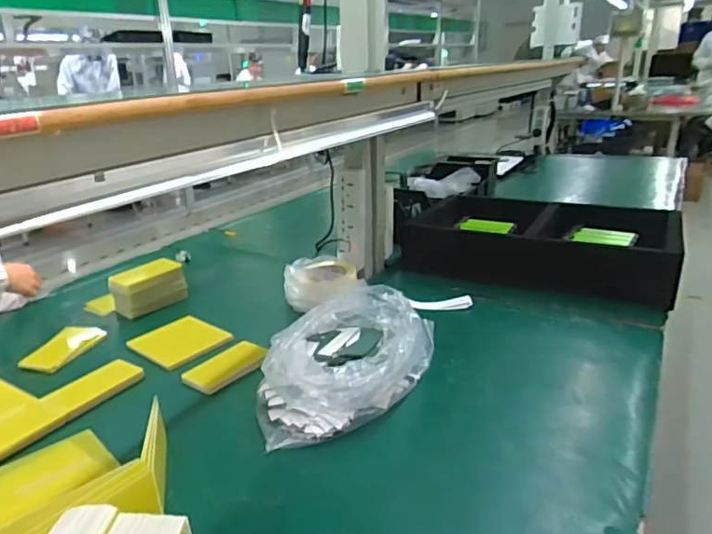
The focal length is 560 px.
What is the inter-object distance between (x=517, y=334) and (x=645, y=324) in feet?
0.760

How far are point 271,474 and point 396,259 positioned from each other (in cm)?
73.1

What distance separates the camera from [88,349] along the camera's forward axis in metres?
0.957

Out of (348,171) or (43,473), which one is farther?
(348,171)

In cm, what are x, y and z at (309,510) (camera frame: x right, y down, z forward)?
(-5.2, 27.0, 61.0)

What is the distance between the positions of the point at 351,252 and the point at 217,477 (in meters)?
0.604

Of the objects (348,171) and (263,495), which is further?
(348,171)

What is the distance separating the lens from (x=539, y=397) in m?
0.835

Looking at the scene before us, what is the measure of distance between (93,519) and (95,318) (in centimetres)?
76.2

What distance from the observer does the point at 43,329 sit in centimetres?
107.7

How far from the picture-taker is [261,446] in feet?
2.379

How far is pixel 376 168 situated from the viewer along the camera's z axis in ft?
3.928

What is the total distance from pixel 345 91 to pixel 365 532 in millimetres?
578

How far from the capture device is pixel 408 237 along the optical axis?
166.7 cm

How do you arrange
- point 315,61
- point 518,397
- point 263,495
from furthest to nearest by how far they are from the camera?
1. point 315,61
2. point 518,397
3. point 263,495

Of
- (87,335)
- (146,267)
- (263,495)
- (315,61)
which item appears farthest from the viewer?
(315,61)

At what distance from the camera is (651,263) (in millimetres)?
1118

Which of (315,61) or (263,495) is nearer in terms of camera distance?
(263,495)

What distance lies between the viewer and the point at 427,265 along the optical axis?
1.643m

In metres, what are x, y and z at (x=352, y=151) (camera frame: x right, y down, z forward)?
(-0.008, -0.231, 1.127)

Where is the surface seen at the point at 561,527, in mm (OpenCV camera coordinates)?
(219, 279, 603)

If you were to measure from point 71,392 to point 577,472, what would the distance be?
2.351ft

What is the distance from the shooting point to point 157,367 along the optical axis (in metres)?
0.900
